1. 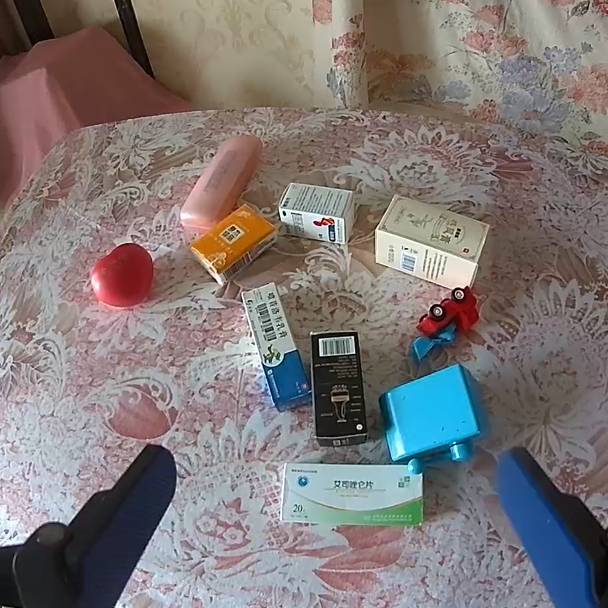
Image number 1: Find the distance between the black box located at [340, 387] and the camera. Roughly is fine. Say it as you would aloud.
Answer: three hundred five millimetres
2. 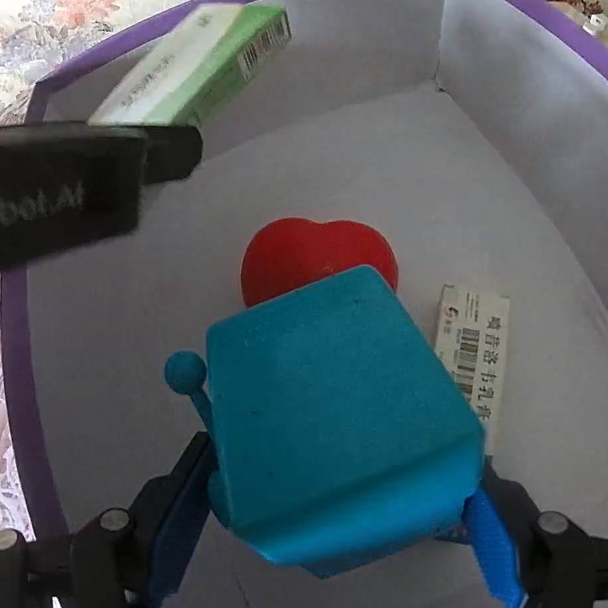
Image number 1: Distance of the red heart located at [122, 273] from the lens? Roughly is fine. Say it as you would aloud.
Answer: three hundred fifty-eight millimetres
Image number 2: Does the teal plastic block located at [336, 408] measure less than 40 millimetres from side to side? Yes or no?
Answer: no
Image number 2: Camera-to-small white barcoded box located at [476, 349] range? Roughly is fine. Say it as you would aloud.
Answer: one hundred sixty-eight millimetres
